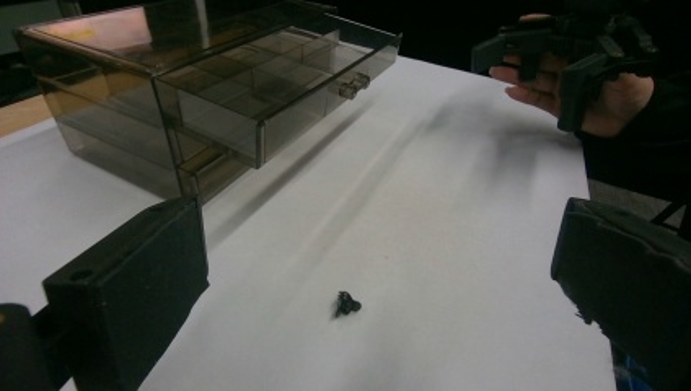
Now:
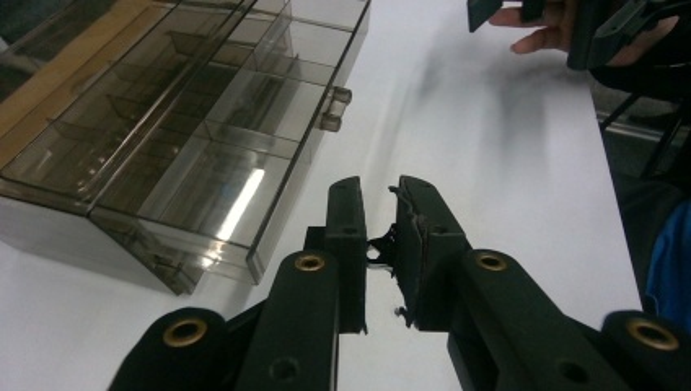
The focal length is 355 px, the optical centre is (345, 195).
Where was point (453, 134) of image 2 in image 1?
[452, 157]
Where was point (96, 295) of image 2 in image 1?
[117, 195]
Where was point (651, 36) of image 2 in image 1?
[627, 110]
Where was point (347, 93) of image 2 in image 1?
[365, 78]
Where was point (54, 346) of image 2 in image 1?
[70, 219]
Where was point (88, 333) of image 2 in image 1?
[100, 217]
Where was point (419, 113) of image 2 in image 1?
[426, 139]
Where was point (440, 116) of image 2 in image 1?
[443, 144]
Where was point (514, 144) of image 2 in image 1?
[504, 174]
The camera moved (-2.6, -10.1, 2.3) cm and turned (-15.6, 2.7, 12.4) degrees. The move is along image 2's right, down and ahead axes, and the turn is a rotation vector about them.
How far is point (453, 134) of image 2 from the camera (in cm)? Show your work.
In image 1: (452, 157)
Lens distortion: small
Corrected for the turn = (452, 157) rotated by (15.6, -2.7, -12.4) degrees = (419, 33)
Disparity in y = 33 - 134 = -101 px
Pixels from centre = 33 - 195 = -162 px
Depth = (focal length × move down - pixels from centre × move ahead) / disparity = (355 × (-10.1) - (-162) × 2.3) / (-101) = (-3585.5 - (-372.6)) / (-101) = -3212.9 / (-101) = 31.8 cm
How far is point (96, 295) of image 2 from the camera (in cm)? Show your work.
In image 1: (117, 195)
Lens distortion: small
Corrected for the turn = (117, 195) rotated by (15.6, -2.7, -12.4) degrees = (83, 150)
Disparity in y = 150 - 295 = -145 px
Pixels from centre = 150 - 195 = -45 px
Depth = (focal length × move down - pixels from centre × move ahead) / disparity = (355 × (-10.1) - (-45) × 2.3) / (-145) = (-3585.5 - (-103.5)) / (-145) = -3482 / (-145) = 24.0 cm
